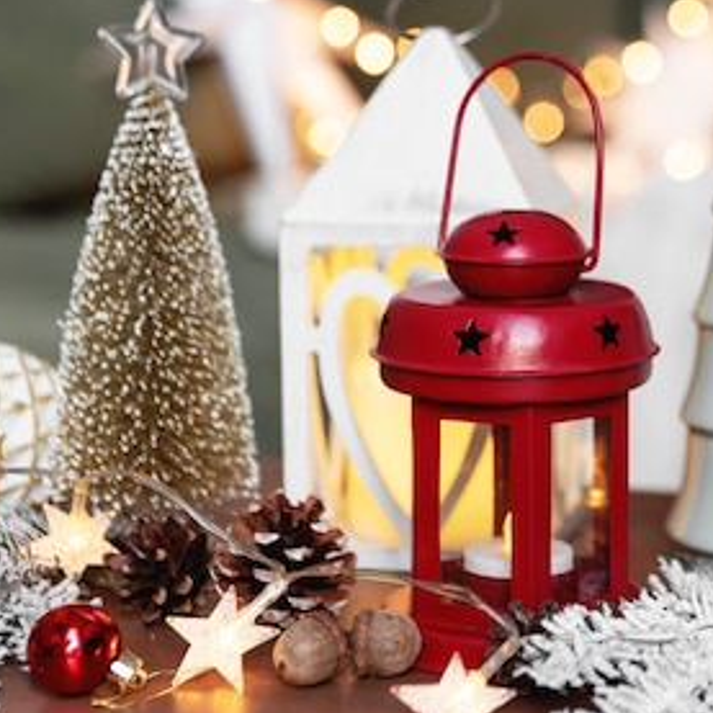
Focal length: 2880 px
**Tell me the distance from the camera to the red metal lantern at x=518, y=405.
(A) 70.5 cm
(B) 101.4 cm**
(B)

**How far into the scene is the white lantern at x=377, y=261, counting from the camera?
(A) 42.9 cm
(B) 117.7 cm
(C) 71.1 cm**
(B)

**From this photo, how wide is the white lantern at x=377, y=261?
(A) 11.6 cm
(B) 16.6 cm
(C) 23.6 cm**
(A)

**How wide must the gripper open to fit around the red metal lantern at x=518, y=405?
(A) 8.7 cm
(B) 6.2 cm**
(A)

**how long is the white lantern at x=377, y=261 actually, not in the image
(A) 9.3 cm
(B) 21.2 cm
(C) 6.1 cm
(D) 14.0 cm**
(B)

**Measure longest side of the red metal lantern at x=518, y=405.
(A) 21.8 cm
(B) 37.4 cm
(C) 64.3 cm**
(A)

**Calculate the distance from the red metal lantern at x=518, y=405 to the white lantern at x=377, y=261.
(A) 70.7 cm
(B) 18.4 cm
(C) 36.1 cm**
(B)

